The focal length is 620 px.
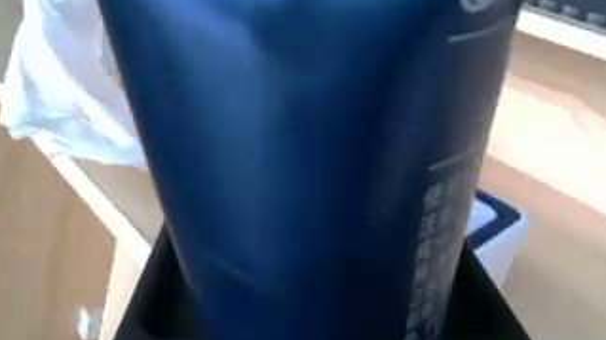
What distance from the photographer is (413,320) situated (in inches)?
2.48

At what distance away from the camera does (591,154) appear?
0.697 m

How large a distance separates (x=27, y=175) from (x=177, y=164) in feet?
4.106

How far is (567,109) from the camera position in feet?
2.331

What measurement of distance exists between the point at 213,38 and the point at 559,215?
66.3 cm

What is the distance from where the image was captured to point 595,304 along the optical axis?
0.492 metres

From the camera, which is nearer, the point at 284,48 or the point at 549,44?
the point at 284,48

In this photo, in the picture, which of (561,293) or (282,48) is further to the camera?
(561,293)

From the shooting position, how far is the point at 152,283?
8.7cm

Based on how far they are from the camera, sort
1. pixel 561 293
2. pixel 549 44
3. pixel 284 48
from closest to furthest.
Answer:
1. pixel 284 48
2. pixel 561 293
3. pixel 549 44

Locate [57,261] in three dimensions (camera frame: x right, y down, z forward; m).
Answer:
(-0.534, 0.199, 1.313)

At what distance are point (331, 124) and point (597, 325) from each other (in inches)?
18.91

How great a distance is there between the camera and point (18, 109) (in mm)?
411

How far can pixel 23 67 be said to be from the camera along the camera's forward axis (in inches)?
17.46

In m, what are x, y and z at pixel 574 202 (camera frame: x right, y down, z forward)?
(0.291, 0.035, 0.696)

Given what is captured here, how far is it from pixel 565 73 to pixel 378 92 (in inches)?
28.50

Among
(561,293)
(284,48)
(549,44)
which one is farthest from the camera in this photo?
(549,44)

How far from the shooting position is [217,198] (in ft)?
0.177

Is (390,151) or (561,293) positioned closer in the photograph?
(390,151)

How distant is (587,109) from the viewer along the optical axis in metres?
0.693

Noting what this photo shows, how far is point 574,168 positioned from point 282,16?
0.731m

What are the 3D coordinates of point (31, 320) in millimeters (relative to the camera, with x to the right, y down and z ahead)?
(-607, 336, 1340)

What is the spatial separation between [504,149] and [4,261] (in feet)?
3.282
